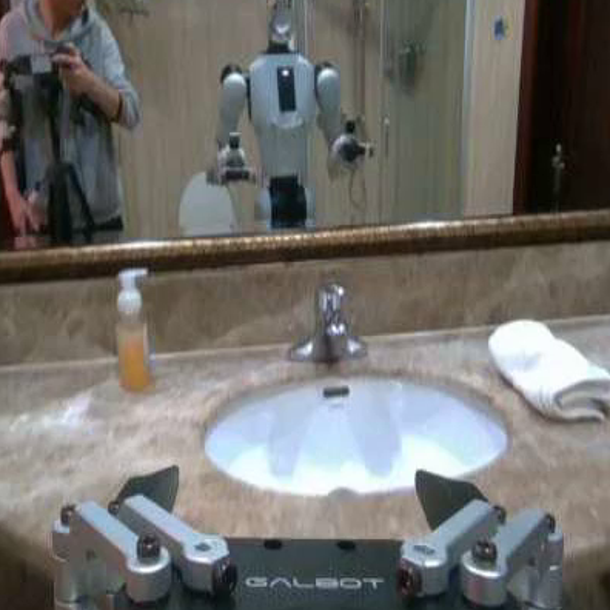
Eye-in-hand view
1. In three-dimensional space, how far apart are the chrome faucet located at (333, 345) and the soap dispenser located at (131, 327) (inches)? Digits only.
14.1
2. Before I pick it up, is the towel located at (569, 388) wider than 7 inches?
No.
3. Can you tell how far the towel located at (569, 388) is from the camera (inches)? Digits only.
27.1
